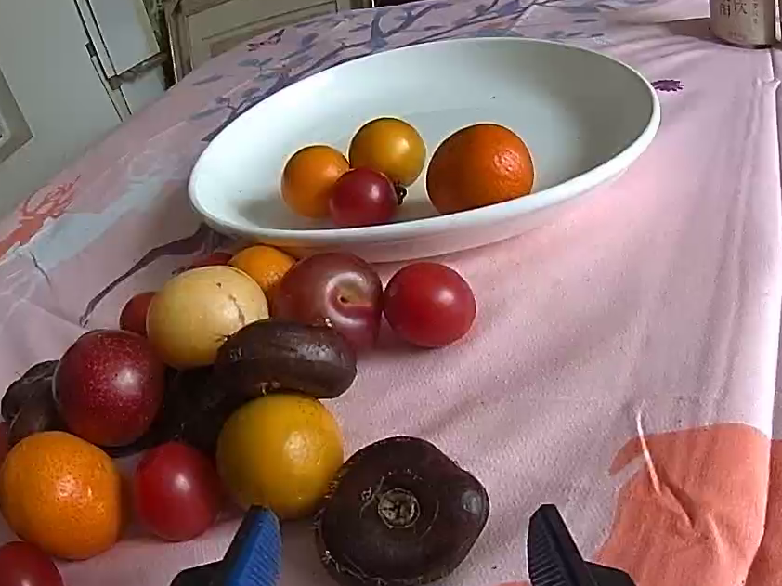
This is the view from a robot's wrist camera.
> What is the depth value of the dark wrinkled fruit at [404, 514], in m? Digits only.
0.140
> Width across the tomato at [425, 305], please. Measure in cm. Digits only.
3.1
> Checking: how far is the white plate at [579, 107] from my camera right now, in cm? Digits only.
30.0
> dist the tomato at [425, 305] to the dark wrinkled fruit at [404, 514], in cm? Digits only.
7.6
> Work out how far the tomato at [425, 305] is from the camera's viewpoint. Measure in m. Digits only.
0.189
